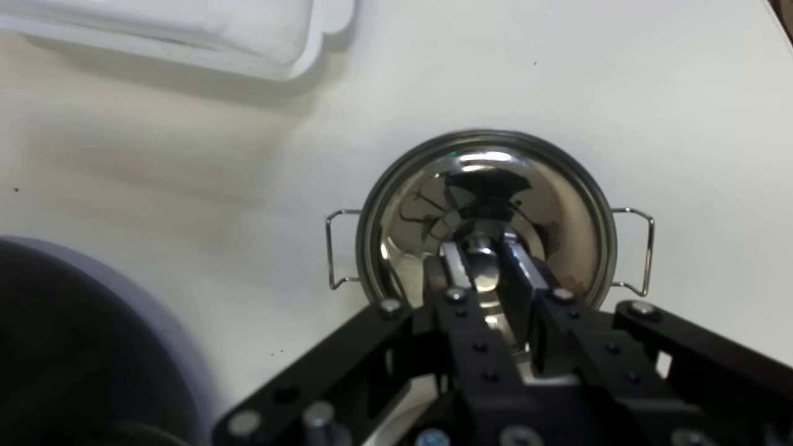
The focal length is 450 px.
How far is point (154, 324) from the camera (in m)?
0.25
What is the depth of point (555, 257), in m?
0.19
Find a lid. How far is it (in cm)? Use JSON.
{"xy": [480, 178], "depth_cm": 18.3}
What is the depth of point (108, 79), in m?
0.22
